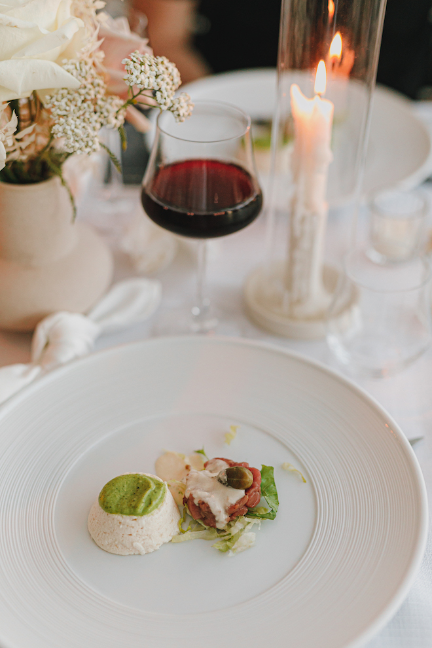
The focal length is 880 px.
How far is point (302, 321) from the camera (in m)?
0.76
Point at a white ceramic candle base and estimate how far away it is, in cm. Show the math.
Position in the image: (273, 303)
Edges: (244, 291), (343, 317)
Size in pixels = √((343 - 244)² + (317 - 291)²) = 102 px
Actual size ≈ 9.1 cm
Depth = focal length · actual size / size in pixels = 880 · 9.1 / 102 = 78.5 cm
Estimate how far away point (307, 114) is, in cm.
68.9
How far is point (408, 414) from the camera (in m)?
0.69
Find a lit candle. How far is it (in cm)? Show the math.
Position in the image: (309, 198)
Edges: (305, 316), (321, 61)
Size in pixels = √((321 - 305)² + (316 - 61)²) = 256 px
Actual size ≈ 21.0 cm
Depth = focal length · actual size / size in pixels = 880 · 21.0 / 256 = 72.2 cm
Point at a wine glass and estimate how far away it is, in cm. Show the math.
Position in the image: (202, 187)
Edges: (194, 330), (206, 101)
Size in pixels = √((206 - 194)² + (330 - 101)²) = 229 px
Actual size ≈ 17.7 cm
Depth = focal length · actual size / size in pixels = 880 · 17.7 / 229 = 68.0 cm
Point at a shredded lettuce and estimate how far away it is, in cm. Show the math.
Position in the image: (222, 537)
Edges: (179, 529), (254, 537)
Size in pixels = √((254 - 179)² + (537 - 529)²) = 75 px
Actual size ≈ 5.1 cm
Depth = focal length · actual size / size in pixels = 880 · 5.1 / 75 = 59.8 cm
